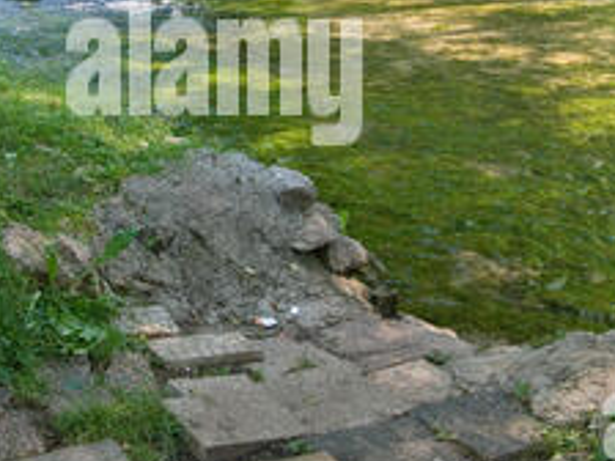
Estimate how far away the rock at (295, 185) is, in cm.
573.4
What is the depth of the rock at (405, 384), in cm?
393.8
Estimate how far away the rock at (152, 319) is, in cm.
432.0
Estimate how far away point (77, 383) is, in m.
3.492
